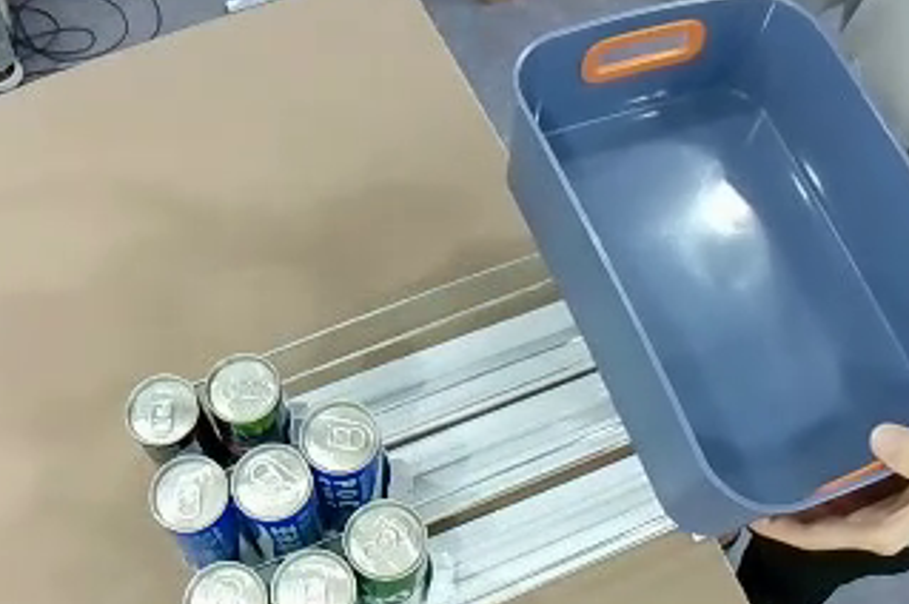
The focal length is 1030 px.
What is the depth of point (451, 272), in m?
0.863
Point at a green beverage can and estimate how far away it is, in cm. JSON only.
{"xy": [314, 585], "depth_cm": 60.6}
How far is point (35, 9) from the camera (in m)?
2.165
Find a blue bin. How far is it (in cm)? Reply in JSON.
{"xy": [770, 286], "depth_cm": 58.9}
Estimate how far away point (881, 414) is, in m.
0.557
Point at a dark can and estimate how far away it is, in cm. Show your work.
Location: (340, 437)
Edges: (314, 473), (382, 451)
Size in the image = √((382 - 314)² + (473 - 451)²) = 71 px
Physical size ≈ 4.5 cm
Depth = focal length × physical size / size in the image = 1030 × 4.5 / 71 = 65.3 cm
